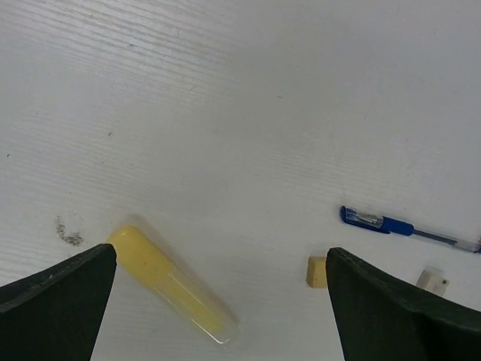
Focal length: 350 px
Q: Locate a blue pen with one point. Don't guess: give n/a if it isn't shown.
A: 409,229
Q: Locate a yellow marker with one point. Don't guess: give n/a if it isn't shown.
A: 172,283
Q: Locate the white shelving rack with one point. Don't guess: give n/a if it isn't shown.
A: n/a
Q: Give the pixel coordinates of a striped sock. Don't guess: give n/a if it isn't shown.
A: n/a
